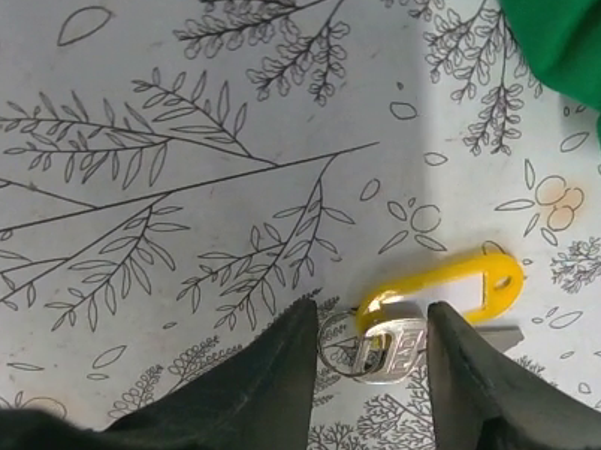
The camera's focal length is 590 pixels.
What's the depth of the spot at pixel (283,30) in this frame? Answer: Roughly 4.9 inches.
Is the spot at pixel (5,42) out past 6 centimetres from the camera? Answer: yes
